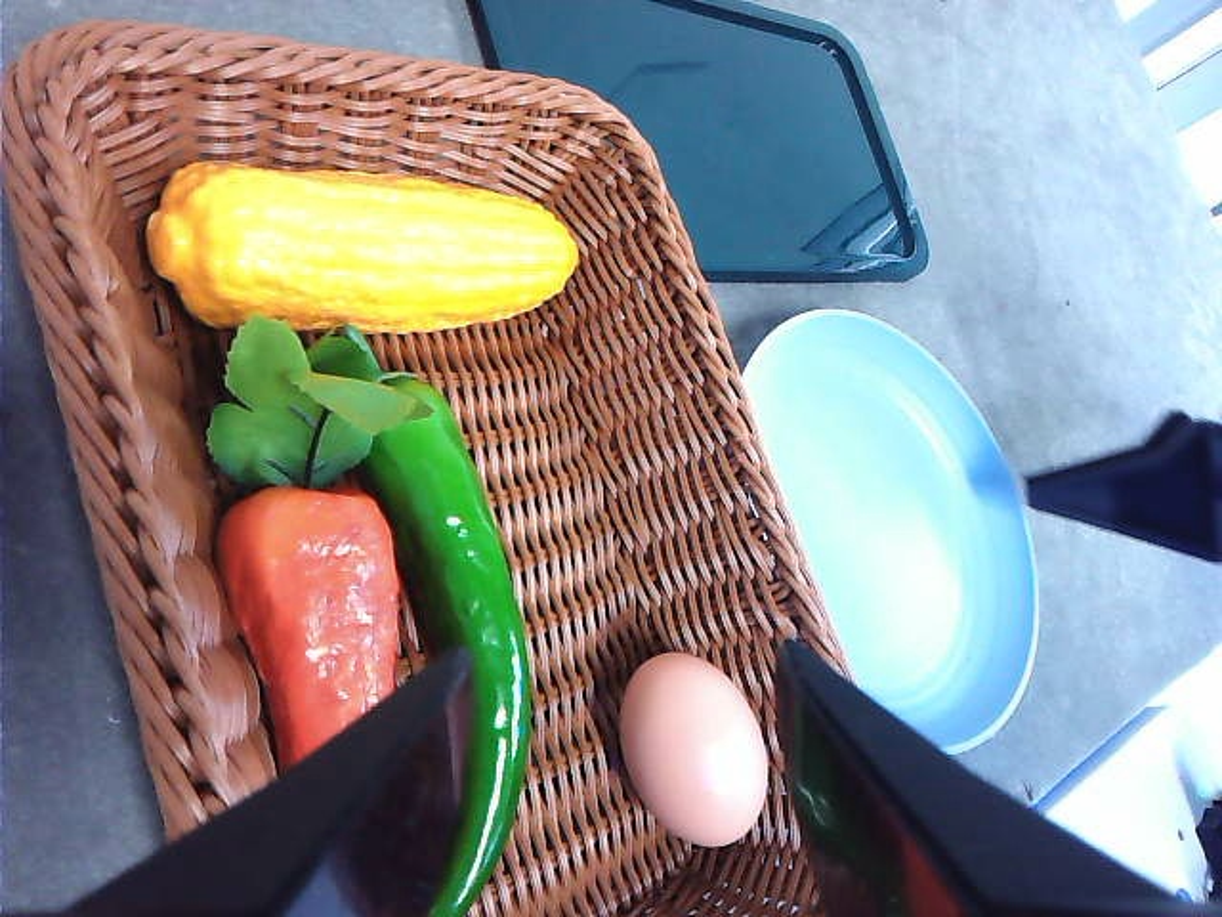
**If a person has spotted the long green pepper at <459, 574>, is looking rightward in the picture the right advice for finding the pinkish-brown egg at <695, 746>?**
yes

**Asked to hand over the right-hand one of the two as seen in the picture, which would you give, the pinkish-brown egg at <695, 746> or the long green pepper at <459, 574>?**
the pinkish-brown egg

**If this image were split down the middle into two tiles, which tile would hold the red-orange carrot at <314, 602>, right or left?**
left

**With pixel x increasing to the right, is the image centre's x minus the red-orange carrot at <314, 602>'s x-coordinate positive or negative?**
positive

